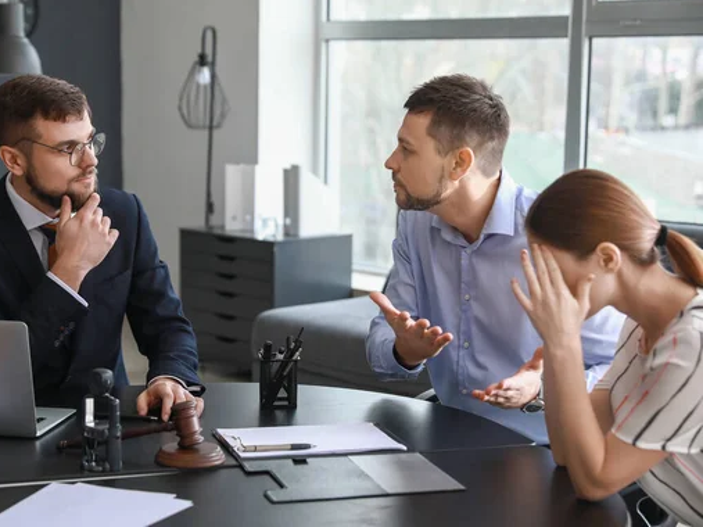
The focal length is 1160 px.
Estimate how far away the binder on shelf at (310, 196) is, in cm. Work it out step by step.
Opposite edges: (297, 164), (297, 237)
Physical span across the line of sight ≈ 32.6 cm
Span in the image = 237 - 164 = 73 px
Depth = focal length · physical span / span in the image = 1160 · 32.6 / 73 = 518.0 cm
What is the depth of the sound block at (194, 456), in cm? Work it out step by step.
Opposite edges: (155, 456), (224, 454)
Physical span across the line of sight ≈ 11.2 cm
Span in the image = √((224 - 155)² + (456 - 454)²) = 69 px
Depth = focal length · physical span / span in the image = 1160 · 11.2 / 69 = 188.3 cm
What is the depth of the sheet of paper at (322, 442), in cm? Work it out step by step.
Opposite edges: (226, 444), (390, 436)
Physical span across the line of sight ≈ 28.5 cm
Span in the image = √((390 - 226)² + (444 - 436)²) = 164 px
Depth = focal length · physical span / span in the image = 1160 · 28.5 / 164 = 201.6 cm
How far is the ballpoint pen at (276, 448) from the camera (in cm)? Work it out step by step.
Opposite edges: (241, 448), (311, 446)
Physical span across the line of sight ≈ 11.8 cm
Span in the image = √((311 - 241)² + (448 - 446)²) = 70 px
Depth = focal length · physical span / span in the image = 1160 · 11.8 / 70 = 195.5 cm
